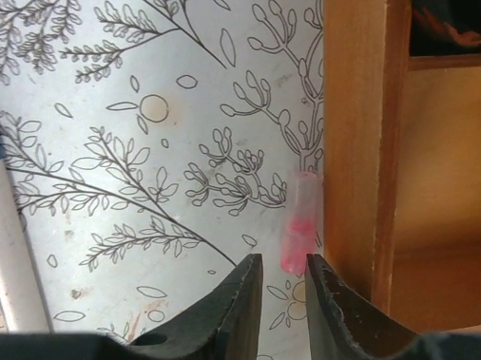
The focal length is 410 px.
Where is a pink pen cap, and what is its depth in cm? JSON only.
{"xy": [305, 180], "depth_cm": 15.4}
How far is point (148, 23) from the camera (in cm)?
12.4
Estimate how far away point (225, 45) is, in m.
0.131
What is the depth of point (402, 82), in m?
0.098
